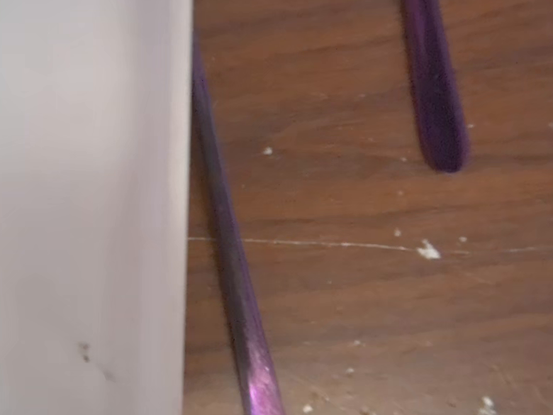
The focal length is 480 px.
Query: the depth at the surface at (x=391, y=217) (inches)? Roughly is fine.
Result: approx. 6 inches
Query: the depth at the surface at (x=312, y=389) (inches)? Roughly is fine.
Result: approx. 6 inches
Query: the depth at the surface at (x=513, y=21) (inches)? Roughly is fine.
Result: approx. 7 inches
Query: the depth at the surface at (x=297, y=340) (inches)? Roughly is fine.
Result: approx. 6 inches
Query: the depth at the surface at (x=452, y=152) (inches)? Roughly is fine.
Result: approx. 6 inches
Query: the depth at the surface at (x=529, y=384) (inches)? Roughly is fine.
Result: approx. 7 inches
